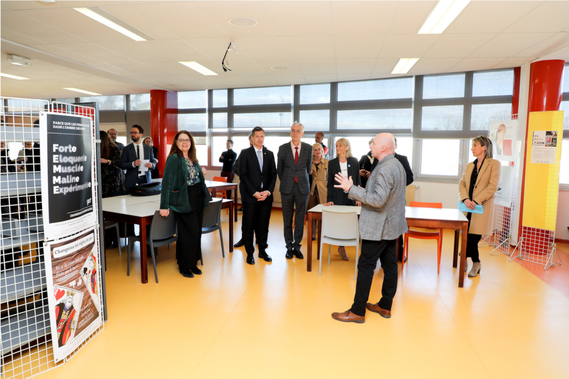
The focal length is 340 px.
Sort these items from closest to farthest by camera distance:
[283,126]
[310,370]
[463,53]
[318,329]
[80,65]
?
[310,370] < [318,329] < [463,53] < [80,65] < [283,126]

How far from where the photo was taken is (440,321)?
300 centimetres

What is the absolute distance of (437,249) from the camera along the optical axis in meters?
5.02

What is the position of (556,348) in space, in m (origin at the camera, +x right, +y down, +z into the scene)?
(2.12, 1.24, 2.62)

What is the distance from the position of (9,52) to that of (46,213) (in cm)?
546

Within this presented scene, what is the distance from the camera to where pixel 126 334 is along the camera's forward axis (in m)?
2.71

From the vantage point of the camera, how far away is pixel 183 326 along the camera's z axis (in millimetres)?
2840

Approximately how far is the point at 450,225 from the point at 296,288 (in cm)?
183

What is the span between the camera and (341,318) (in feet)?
9.73

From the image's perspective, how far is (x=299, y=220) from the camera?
4.64 m

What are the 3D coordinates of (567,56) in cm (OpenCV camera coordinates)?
(430, -202, 511)

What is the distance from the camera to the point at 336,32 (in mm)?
4492

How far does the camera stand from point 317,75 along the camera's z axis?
7.07m

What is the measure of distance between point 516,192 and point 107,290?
6.14 metres

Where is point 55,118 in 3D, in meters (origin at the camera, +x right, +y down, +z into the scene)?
(-1.46, -0.45, 2.14)

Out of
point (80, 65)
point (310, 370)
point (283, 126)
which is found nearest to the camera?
point (310, 370)

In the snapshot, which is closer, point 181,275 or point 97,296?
point 97,296

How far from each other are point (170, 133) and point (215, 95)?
162cm

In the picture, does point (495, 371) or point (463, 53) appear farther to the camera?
point (463, 53)

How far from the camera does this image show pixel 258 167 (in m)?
4.45

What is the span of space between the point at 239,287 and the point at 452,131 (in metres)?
5.54

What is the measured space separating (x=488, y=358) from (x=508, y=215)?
3942 mm
